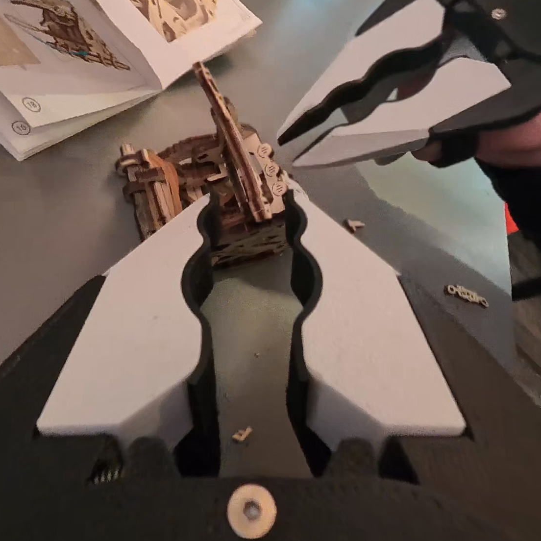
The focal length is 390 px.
Operator: In this picture, how far from the camera is point (366, 259)?
Robot: roughly 10.1 cm
Operator: Guess how far point (508, 3) is from the lens.
Robot: roughly 17.6 cm
Operator: Estimate the distance that separates point (366, 259) and point (305, 18).
Robot: roughly 32.3 cm
Operator: What's the as-the-crow-flies distance from point (437, 373) to point (301, 184)?
Robot: roughly 19.0 cm
Operator: I'm wondering how far point (37, 7) is from point (508, 3).
Robot: roughly 21.3 cm
Operator: Find the distance between point (437, 373) and the camera.
Robot: roughly 7.4 cm
Operator: In this picture, how far from the camera is point (301, 184)?
Robot: roughly 24.9 cm
